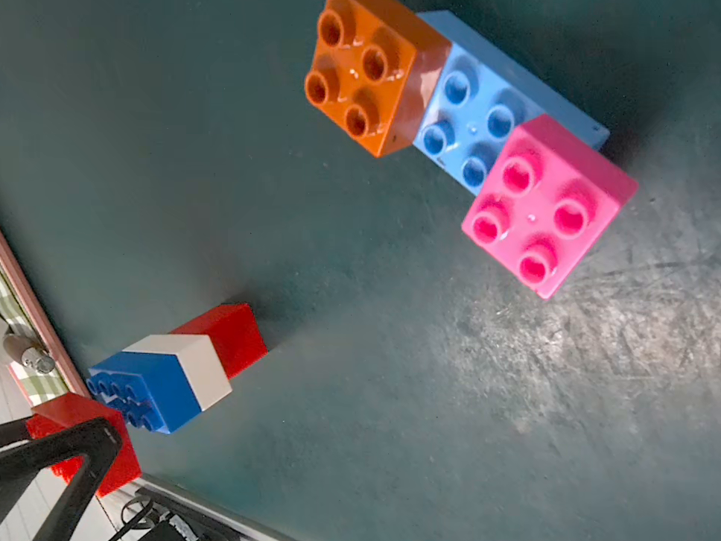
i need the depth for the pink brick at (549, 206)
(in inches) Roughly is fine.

Approximately 5 inches.

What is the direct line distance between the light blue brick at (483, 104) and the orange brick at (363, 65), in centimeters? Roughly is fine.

Approximately 4 centimeters.

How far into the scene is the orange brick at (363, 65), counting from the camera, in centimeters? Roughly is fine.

Approximately 14 centimeters.

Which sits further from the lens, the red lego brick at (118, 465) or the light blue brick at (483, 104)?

The red lego brick.

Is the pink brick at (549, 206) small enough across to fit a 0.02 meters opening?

No.

